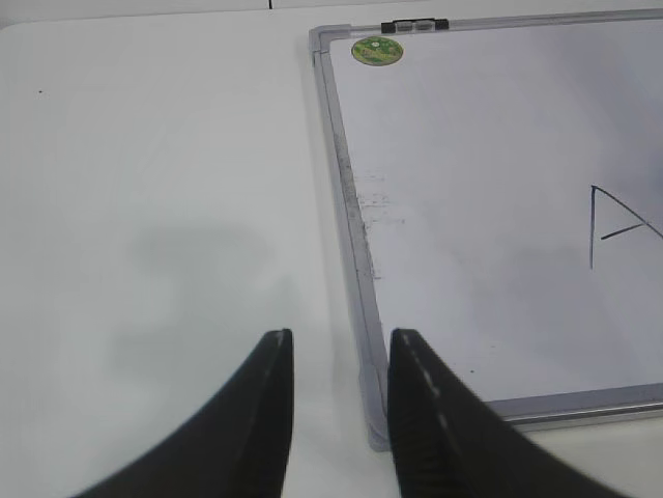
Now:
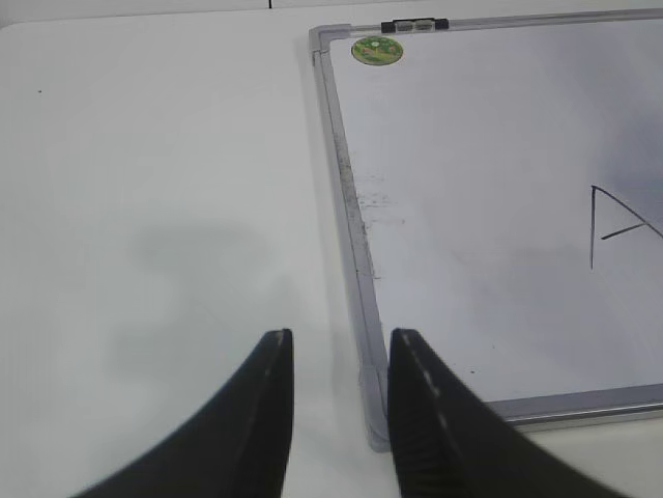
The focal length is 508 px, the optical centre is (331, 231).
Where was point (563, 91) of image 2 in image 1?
[562, 91]
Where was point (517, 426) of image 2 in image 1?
[516, 426]
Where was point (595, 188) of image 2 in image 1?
[594, 188]
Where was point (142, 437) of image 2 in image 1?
[142, 436]
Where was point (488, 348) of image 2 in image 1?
[487, 348]
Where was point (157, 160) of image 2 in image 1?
[158, 160]
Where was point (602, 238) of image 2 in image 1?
[601, 238]
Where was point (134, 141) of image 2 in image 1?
[134, 141]
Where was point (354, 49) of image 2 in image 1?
[354, 49]
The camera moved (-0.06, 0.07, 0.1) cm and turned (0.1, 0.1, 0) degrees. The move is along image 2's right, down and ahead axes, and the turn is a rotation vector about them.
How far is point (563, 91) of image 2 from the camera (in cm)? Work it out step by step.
Same point in image 1: (562, 91)
Lens distortion: small
With the camera's turn undone = (562, 91) rotated by (-0.1, -0.1, 0) degrees = (561, 92)
Disparity in x = 561 - 563 = -2 px, too small to triangulate
Estimated depth ≈ 49.6 cm
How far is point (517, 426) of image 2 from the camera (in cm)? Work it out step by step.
Same point in image 1: (516, 426)
Lens distortion: small
With the camera's turn undone = (516, 426) rotated by (-0.1, -0.1, 0) degrees = (515, 427)
Disparity in x = 515 - 517 = -2 px, too small to triangulate
Estimated depth ≈ 30.2 cm
